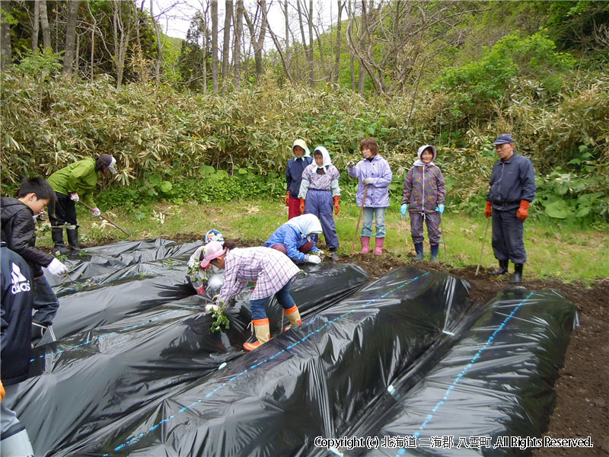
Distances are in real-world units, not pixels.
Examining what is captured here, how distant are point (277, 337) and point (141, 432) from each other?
39.9 inches

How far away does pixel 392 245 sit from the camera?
5805 millimetres

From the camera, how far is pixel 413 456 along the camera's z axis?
1.81 metres

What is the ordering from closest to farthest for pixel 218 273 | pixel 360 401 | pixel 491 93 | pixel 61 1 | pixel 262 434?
1. pixel 262 434
2. pixel 360 401
3. pixel 218 273
4. pixel 491 93
5. pixel 61 1

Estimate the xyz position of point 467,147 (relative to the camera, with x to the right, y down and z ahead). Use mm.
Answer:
(3595, -1785, 8422)

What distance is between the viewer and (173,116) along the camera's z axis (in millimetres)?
8453

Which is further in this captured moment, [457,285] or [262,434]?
[457,285]

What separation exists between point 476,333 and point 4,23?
11295mm

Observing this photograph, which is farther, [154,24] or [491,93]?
[154,24]

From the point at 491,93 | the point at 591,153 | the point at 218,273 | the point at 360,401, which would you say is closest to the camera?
the point at 360,401

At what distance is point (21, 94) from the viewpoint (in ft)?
23.0

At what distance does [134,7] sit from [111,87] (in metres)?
8.43

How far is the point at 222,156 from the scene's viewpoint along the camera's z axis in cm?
890

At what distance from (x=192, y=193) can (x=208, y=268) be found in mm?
4956

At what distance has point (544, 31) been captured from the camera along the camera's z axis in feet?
32.6

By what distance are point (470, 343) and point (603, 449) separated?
0.92 meters

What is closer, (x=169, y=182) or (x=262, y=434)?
(x=262, y=434)

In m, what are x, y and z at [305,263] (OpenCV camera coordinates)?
(0.01, 0.38, 4.18)

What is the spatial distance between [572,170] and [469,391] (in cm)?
639

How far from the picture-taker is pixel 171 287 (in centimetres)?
364

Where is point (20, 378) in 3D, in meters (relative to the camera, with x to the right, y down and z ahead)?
(-1.46, 0.77, 1.97)

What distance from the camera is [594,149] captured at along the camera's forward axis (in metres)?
6.68

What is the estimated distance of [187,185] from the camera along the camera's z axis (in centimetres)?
812
